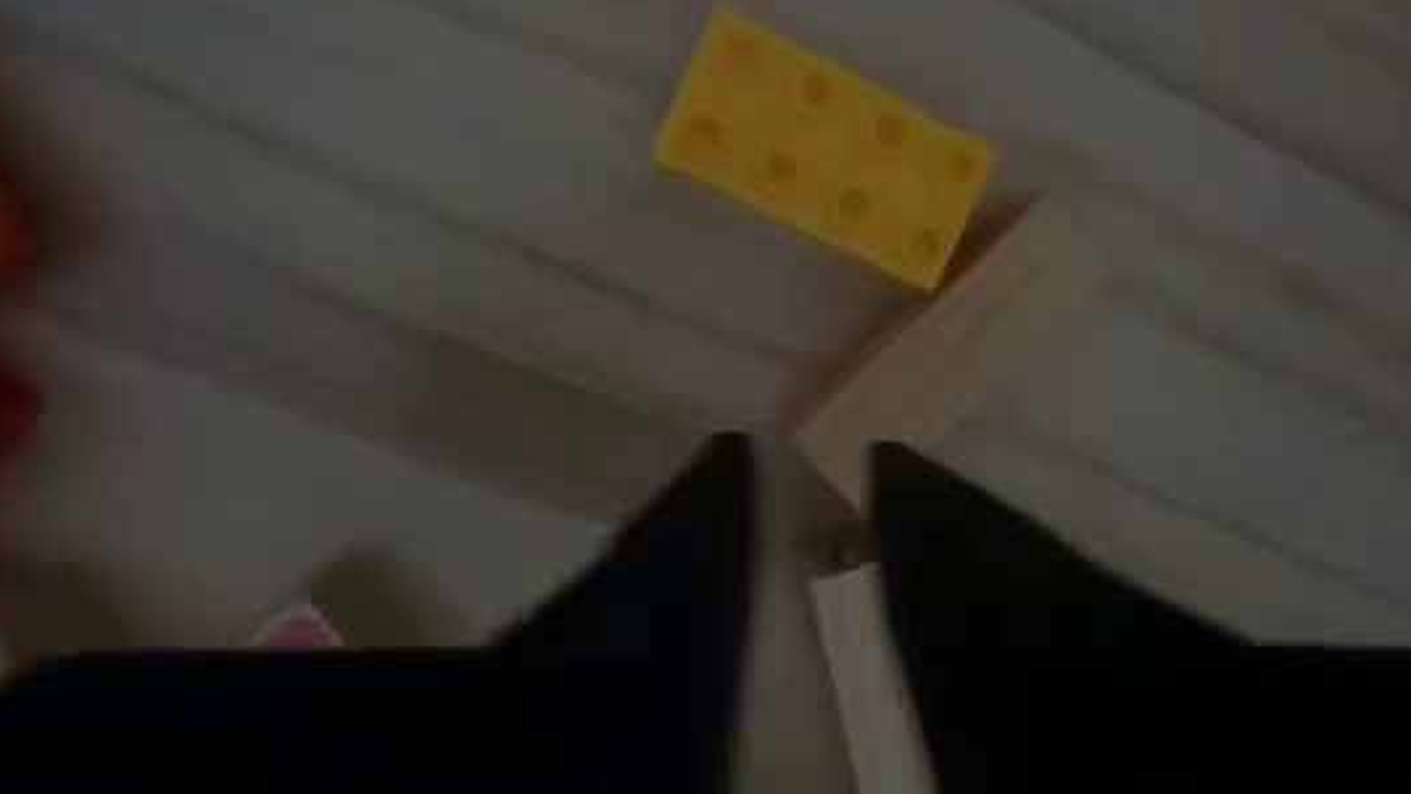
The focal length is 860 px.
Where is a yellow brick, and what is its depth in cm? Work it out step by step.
Position in the image: (789, 133)
Endpoints: (684, 80), (965, 214)
Size in pixels = sqrt((965 - 684)**2 + (214 - 80)**2) = 311 px
Actual size ~ 6.0 cm
Depth = focal length * actual size / size in pixels = 860 * 6.0 / 311 = 16.6 cm
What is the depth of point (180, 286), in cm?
17.1
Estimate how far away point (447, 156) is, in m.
0.18
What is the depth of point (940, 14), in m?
0.19
